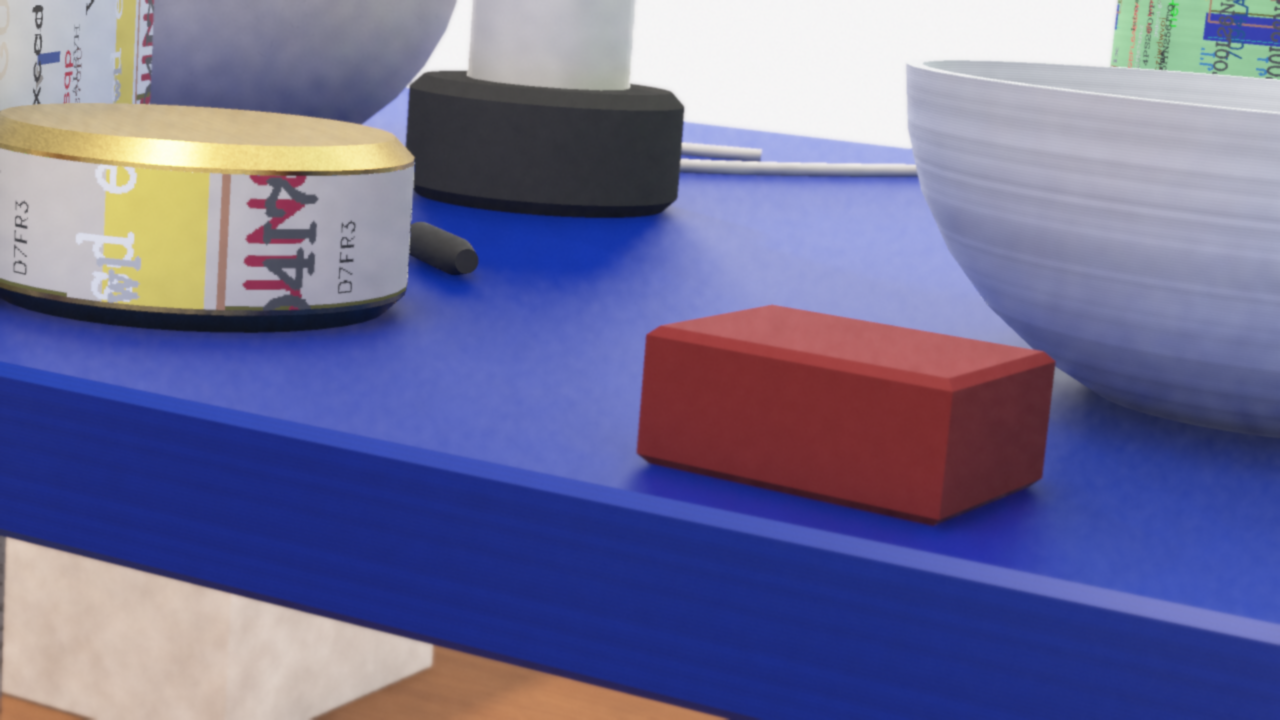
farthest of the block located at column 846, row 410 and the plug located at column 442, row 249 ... The plug.
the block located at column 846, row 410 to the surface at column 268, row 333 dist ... 14.2 cm.
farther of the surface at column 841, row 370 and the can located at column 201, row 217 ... The can located at column 201, row 217.
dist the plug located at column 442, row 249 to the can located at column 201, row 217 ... 10.4 cm.
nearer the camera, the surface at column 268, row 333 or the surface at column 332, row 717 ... The surface at column 268, row 333.
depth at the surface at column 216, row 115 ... 46.9 cm.
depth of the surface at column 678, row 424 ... 33.6 cm.
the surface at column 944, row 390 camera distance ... 31.2 cm.
